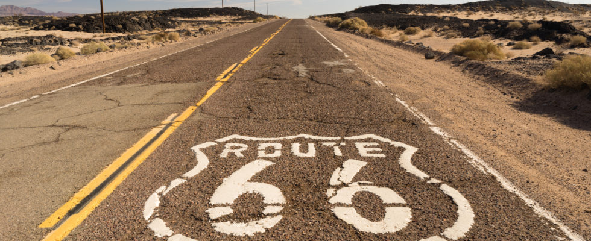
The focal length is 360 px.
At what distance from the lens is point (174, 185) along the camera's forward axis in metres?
3.54

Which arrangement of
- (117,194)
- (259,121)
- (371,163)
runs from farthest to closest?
(259,121), (371,163), (117,194)

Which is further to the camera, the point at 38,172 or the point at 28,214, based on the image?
the point at 38,172

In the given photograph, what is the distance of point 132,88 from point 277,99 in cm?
380

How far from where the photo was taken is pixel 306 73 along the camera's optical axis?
390 inches

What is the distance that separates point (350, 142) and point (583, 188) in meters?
2.47

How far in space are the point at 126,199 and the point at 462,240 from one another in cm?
286

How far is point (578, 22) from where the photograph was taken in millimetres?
31031

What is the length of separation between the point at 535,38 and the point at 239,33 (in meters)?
22.3

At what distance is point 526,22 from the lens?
3081 centimetres

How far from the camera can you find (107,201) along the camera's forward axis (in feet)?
10.7

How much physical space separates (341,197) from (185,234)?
4.51ft

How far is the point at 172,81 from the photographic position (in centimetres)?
928

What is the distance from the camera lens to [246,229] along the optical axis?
281 cm

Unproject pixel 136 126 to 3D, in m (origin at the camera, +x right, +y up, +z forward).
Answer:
(-2.42, -0.10, 5.50)

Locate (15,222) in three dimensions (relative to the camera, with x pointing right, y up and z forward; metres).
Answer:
(-2.35, -0.85, 3.02)

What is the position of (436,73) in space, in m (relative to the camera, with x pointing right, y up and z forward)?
(4.47, 1.50, 11.40)

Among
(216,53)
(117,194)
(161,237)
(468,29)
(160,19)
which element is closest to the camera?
(161,237)

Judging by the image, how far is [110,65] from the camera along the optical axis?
1324 centimetres

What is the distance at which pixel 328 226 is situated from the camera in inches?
112

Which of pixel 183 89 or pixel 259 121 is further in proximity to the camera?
pixel 183 89

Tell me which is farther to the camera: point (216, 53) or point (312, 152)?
point (216, 53)

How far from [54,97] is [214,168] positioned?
5.95 metres
